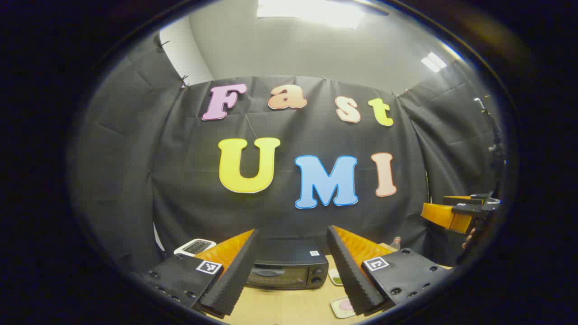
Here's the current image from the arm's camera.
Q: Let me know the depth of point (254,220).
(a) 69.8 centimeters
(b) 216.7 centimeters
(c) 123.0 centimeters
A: a
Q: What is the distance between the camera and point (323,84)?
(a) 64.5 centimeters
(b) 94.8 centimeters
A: b
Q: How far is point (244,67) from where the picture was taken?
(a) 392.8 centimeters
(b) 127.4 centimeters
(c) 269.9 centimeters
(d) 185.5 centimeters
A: d
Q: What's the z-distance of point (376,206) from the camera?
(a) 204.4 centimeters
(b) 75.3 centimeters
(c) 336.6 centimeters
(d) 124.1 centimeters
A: b
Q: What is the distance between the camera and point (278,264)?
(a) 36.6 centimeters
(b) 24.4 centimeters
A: a
